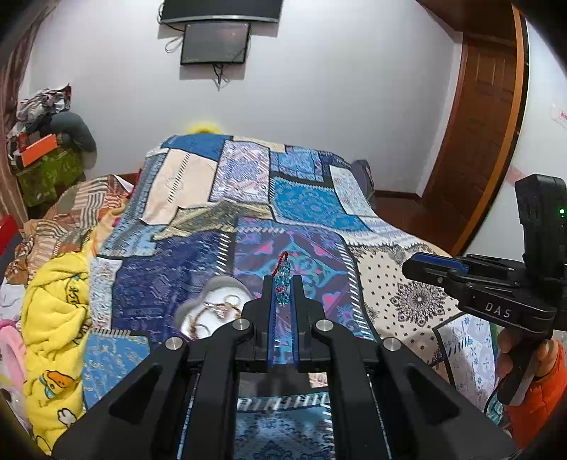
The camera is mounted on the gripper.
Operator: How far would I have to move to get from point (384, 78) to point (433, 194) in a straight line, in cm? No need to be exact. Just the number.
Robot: 121
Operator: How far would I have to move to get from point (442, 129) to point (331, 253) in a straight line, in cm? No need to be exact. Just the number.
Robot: 212
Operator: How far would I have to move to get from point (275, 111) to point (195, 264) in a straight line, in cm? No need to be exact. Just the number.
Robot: 129
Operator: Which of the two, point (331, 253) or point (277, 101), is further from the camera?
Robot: point (277, 101)
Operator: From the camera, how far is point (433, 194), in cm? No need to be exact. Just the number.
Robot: 178
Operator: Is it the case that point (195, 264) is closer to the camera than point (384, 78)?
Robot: yes
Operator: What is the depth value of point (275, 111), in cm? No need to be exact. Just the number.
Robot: 128
